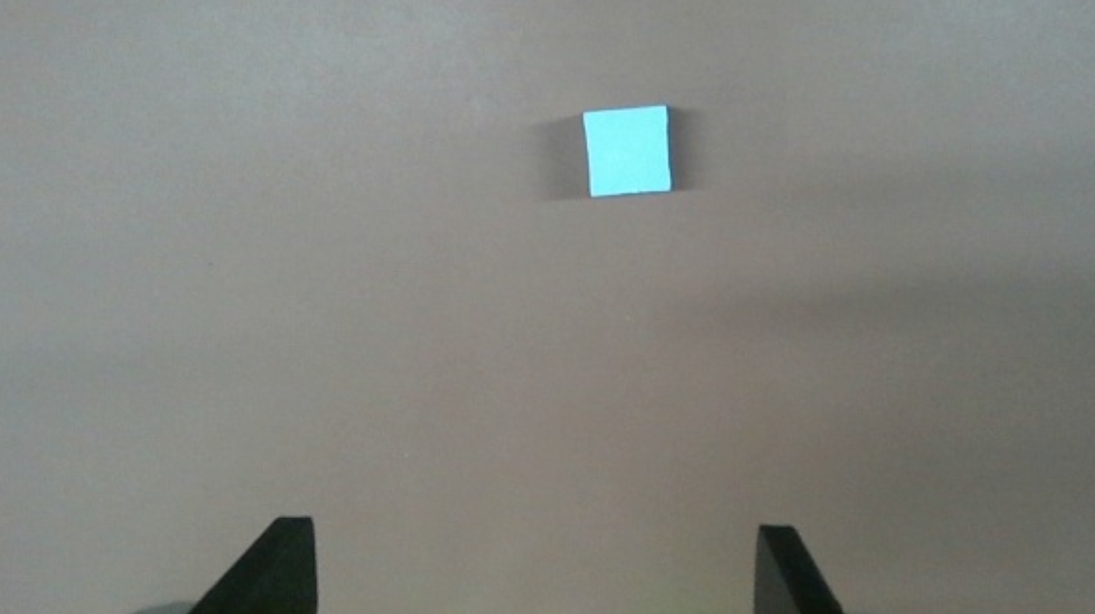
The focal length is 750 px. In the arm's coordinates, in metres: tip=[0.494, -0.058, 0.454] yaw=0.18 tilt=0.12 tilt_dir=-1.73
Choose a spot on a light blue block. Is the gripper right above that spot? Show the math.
Light blue block: pixel (626, 139)
Spot straight below the gripper: (593, 247)
Error right in the picture ~ 0.027 m
Error up in the picture ~ 0.086 m
Picture right, in the arm's axes = (cos(yaw), sin(yaw)) = (cos(0.18), sin(0.18)) = (0.984, 0.179)
Picture up, in the arm's axes = (-sin(yaw), cos(yaw)) = (-0.179, 0.984)
Move = error right * picture right + error up * picture up = 0.027 * (0.984, 0.179) + 0.086 * (-0.179, 0.984) = (0.011, 0.089) m
New position = tip + move = (0.494, -0.058) + (0.011, 0.089) = (0.505, 0.031) m
Distance to move = sqrt(0.011**2 + 0.089**2) = 0.090 m
Lined up (within 0.02 m)? 0.090 >= 0.02, so no
